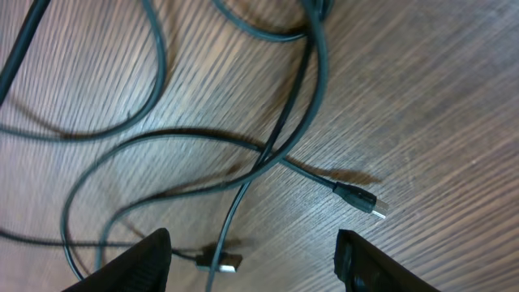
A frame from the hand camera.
I need to move sideways to line up with the small plug at 358,197, and the move is 5 cm to the right.
The gripper's remaining advance to be level with the small plug at 358,197 is 4 cm.
